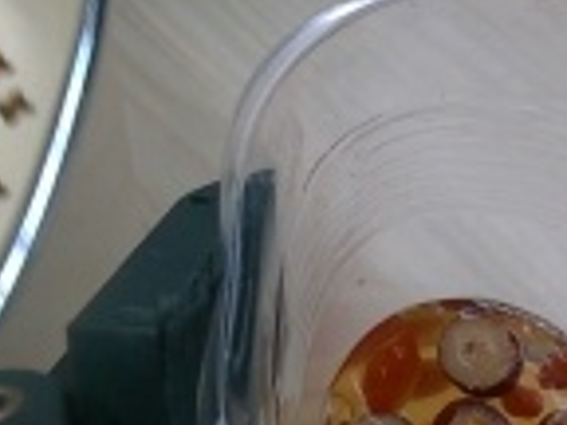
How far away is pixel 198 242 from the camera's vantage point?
0.09 metres

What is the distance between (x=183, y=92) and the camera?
1.005 feet

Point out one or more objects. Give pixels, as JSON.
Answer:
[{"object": "cup", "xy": [553, 293]}]

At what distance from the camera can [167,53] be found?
12.41 inches

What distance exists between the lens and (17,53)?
0.589 ft

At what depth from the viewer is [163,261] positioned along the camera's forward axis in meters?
0.08

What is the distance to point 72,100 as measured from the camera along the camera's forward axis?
13.9 cm

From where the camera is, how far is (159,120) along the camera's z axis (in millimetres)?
301

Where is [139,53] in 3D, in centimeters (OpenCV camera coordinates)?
(-4.9, -5.7, 31.5)

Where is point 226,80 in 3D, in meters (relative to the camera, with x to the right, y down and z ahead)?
(-0.019, -0.047, 0.309)

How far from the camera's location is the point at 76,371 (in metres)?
0.07
